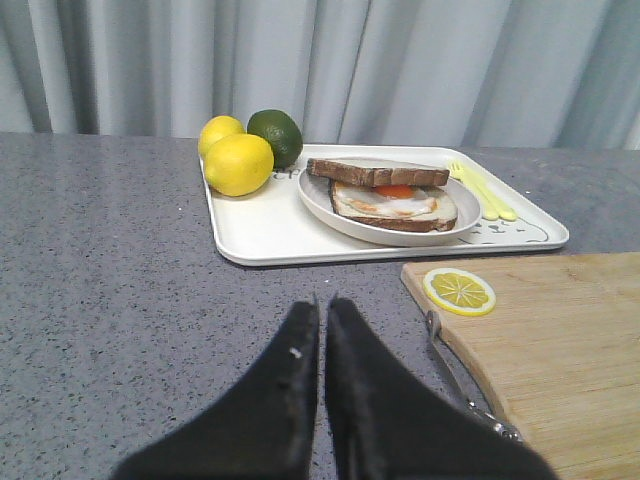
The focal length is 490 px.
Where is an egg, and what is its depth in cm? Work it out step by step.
Location: (363, 199)
Edges: (336, 198), (437, 204)
Apparent size = √((437 − 336)² + (204 − 198)²) = 101 px
True size ≈ 11.0 cm
Depth = focal length × true size ÷ apparent size = 490 × 11.0 ÷ 101 = 53.4 cm
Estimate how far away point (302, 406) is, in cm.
7.0
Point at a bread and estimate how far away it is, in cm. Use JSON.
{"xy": [356, 170], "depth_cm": 47.9}
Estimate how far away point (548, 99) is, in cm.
80.9
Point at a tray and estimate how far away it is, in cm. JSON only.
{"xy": [265, 227], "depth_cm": 48.8}
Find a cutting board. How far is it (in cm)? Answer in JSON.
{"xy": [552, 357], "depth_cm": 35.2}
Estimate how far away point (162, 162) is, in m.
0.587
